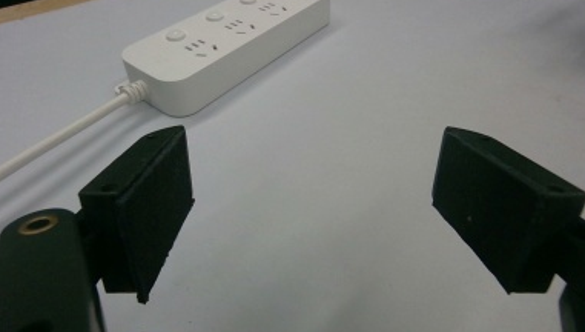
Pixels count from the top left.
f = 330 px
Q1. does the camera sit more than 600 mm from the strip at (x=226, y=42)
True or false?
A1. false

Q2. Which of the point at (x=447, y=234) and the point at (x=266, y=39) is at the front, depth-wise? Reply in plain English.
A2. That would be the point at (x=447, y=234).

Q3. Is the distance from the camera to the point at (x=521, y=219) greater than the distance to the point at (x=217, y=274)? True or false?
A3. false

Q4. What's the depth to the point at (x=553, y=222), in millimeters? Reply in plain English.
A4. Maybe 72 mm.

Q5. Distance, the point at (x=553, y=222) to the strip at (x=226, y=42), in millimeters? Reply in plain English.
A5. Around 237 mm, point to point.

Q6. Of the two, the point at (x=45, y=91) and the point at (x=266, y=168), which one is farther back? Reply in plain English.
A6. It's the point at (x=45, y=91).

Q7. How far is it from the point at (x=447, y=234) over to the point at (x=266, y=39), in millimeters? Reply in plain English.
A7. Approximately 198 mm.

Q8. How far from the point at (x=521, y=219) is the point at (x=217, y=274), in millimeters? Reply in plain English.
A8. The distance is about 135 mm.

